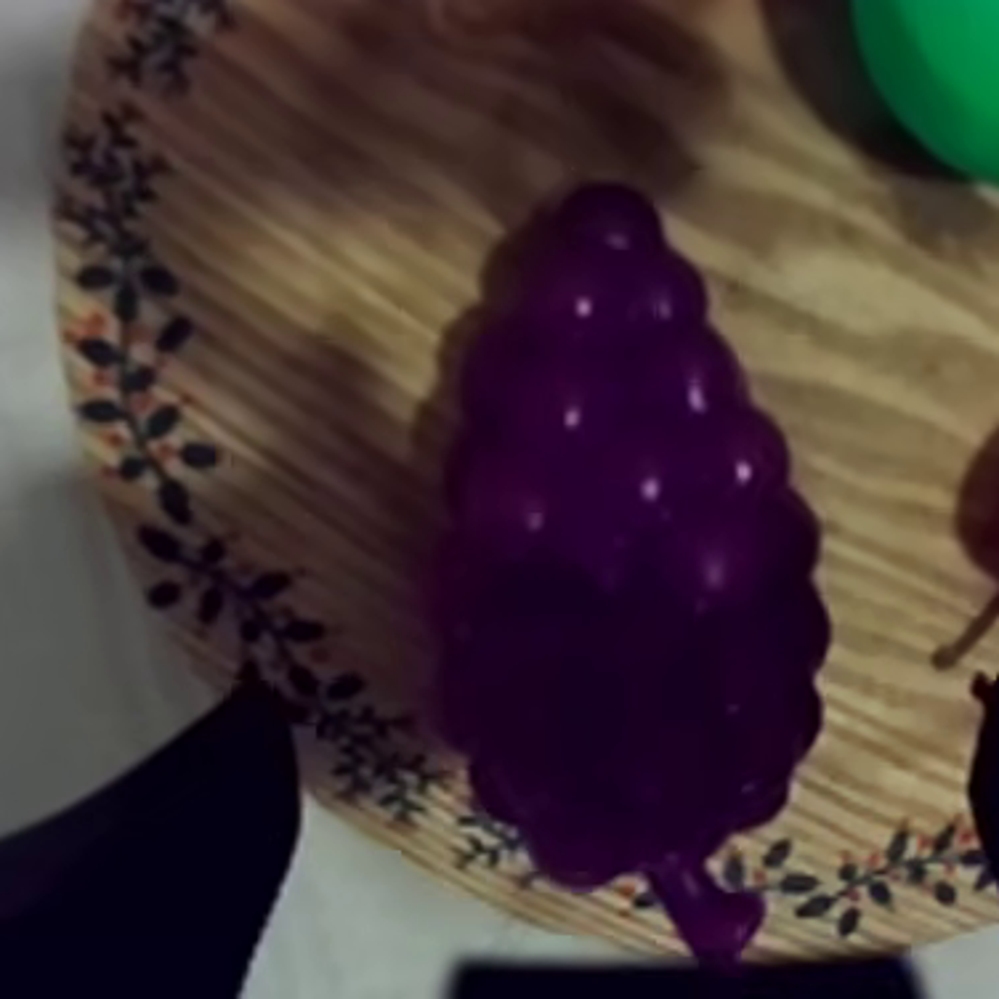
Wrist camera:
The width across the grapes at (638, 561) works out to 2.4 inches.
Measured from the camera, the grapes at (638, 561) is 6.1 inches away.
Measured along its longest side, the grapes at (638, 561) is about 4.2 inches.
